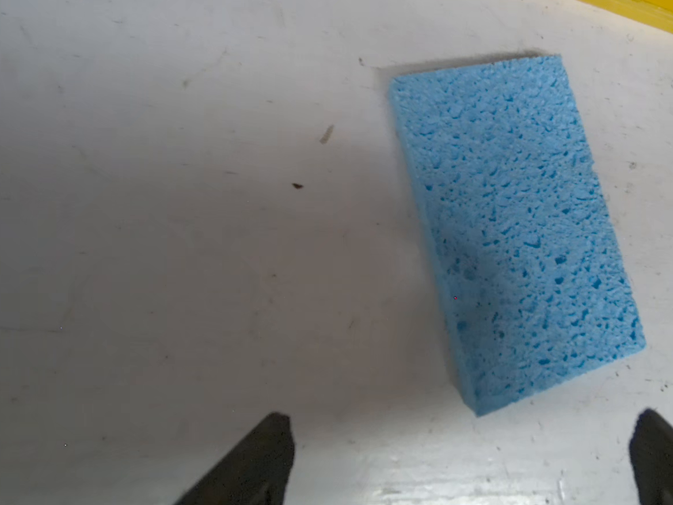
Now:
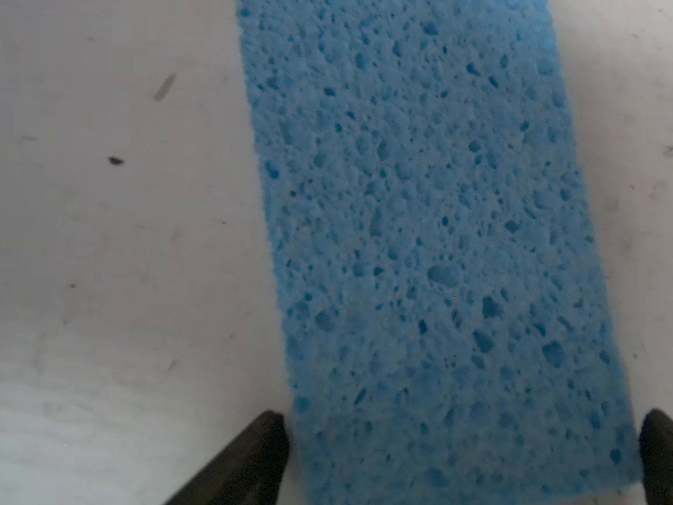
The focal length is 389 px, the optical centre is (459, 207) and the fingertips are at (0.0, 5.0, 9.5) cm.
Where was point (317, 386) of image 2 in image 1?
[469, 313]
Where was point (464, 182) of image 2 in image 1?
[537, 187]
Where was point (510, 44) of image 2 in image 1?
[553, 106]
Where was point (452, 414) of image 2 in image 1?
[546, 322]
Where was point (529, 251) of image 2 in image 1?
[576, 224]
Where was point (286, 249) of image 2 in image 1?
[442, 232]
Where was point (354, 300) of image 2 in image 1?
[484, 260]
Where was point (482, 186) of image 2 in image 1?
[547, 189]
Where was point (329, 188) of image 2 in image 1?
[462, 194]
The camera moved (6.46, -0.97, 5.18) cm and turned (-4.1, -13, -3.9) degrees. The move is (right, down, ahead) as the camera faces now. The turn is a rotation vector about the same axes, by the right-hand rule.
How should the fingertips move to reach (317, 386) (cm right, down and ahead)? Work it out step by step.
In image 1: (469, 313)
Lens distortion: small
Without the rotation = (469, 313) rotated by (4.1, 13, 3.9) degrees = (552, 290)
Parallax in x = 552 - 317 = 235 px
Pixels from centre = 552 - 459 = 93 px
Depth = (focal length * move right - pixels from centre * move ahead) / parallax = (389 * 6.46 - 93 * 5.18) / 235 = (2512.94 - 481.74) / 235 = 2031.2 / 235 = 8.6 cm
Right of the camera: about -3.2 cm
Down from the camera: about 3.7 cm
Offset = (right, down, depth) - fingertips = (-3.2, 3.7, 8.6) - (0.0, 5.0, 9.5) = (-3.2, -1.3, -0.9) cm
Is that point where the fingertips would close? maybe
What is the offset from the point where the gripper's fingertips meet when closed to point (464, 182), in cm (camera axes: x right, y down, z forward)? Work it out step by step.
In image 1: (537, 187)
Lens distortion: small
Without the rotation = (537, 187) rotated by (4.1, 13, 3.9) degrees = (638, 165)
Parallax in x = 638 - 464 = 174 px
Pixels from centre = 638 - 459 = 179 px
Depth = (focal length * move right - pixels from centre * move ahead) / parallax = (389 * 6.46 - 179 * 5.18) / 174 = (2512.94 - 927.22) / 174 = 1585.72 / 174 = 9.1 cm
Right of the camera = (x - centre x) * depth / focal length = (464 - 459) * 9.1 / 389 = 0.1 cm
Down from the camera = (y - centre y) * depth / focal length = (182 - 207) * 9.1 / 389 = -0.6 cm
Offset = (right, down, depth) - fingertips = (0.1, -0.6, 9.1) - (0.0, 5.0, 9.5) = (0.1, -5.6, -0.4) cm
Is that point where the fingertips would close? no
